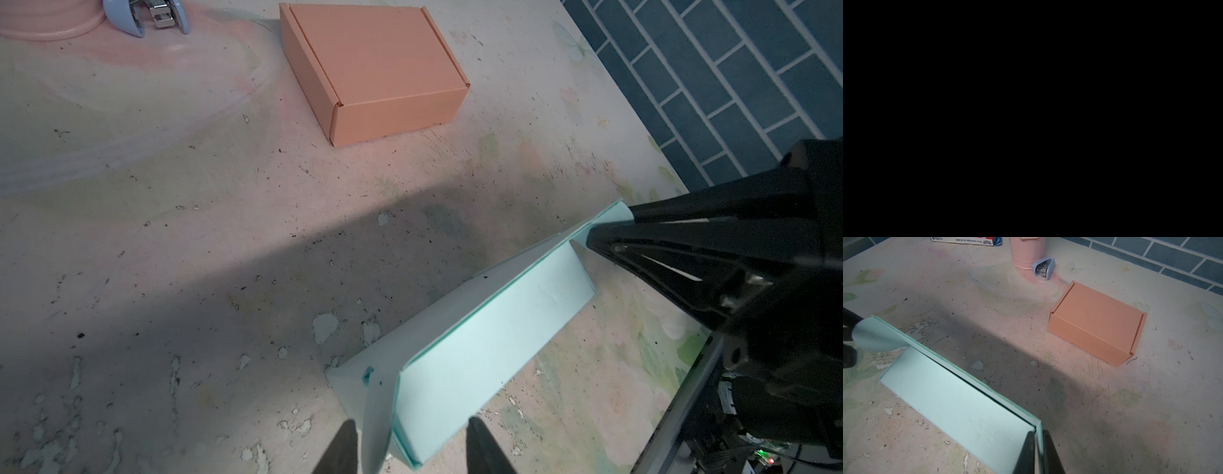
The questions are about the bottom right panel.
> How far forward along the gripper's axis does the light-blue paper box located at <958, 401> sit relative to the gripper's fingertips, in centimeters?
2.7 centimeters
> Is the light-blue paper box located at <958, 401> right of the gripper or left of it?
left
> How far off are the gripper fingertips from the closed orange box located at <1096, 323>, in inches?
8.3 inches
